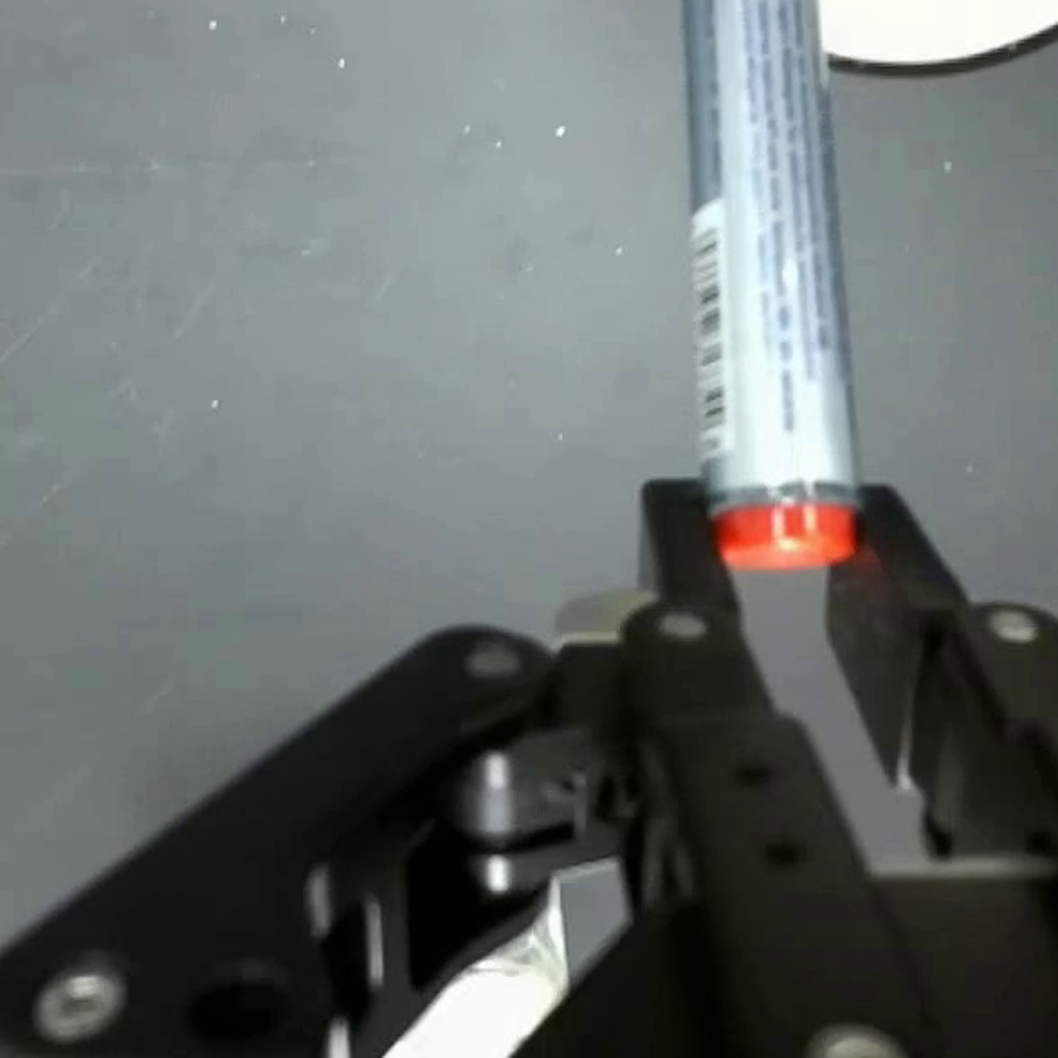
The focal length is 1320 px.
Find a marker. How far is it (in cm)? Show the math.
Location: (770, 264)
Edges: (690, 170), (830, 160)
Span in the image = sqrt((830 - 690)^2 + (170 - 160)^2) = 140 px
True span: about 1.8 cm
Distance = focal length * true span / span in the image = 1320 * 1.8 / 140 = 17.0 cm
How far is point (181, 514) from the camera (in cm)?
38.6
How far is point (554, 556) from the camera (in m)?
0.401
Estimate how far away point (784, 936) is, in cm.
7.9
